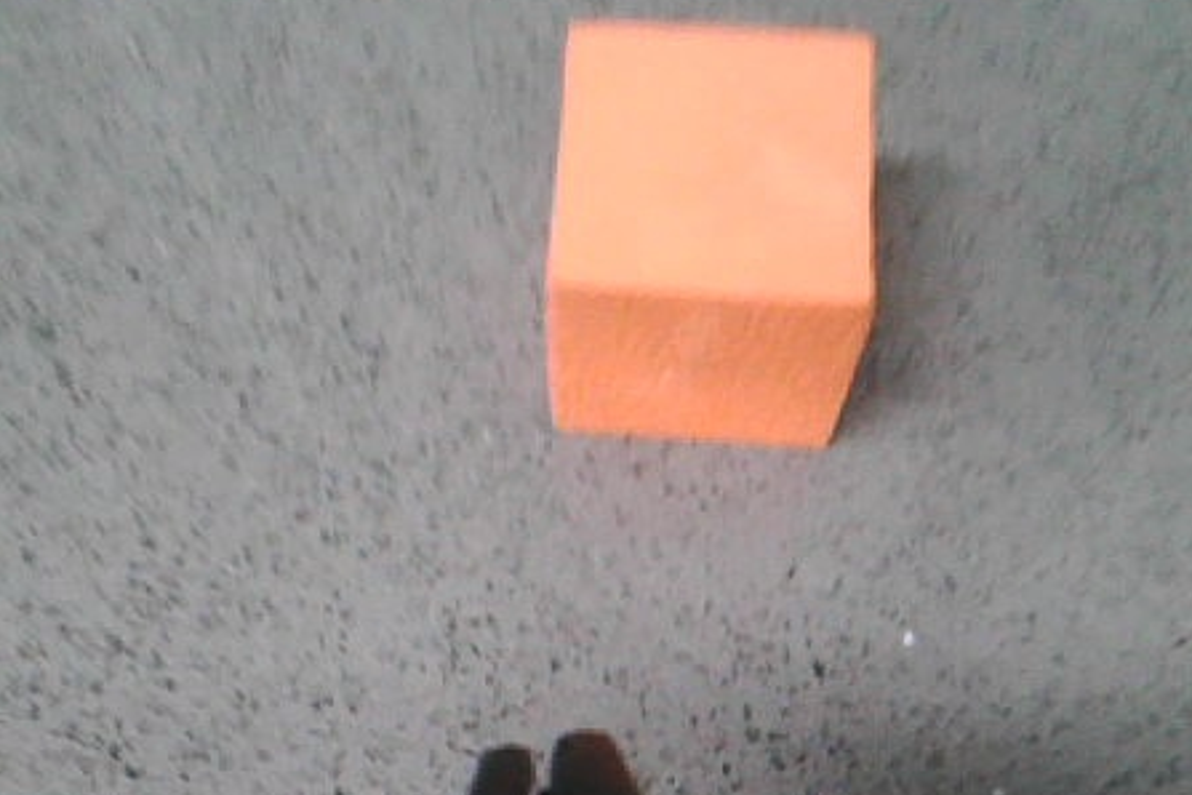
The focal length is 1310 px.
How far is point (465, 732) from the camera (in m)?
0.256
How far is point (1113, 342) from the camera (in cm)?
29.0
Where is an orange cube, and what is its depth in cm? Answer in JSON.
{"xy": [708, 262], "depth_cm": 23.1}
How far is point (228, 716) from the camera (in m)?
0.259
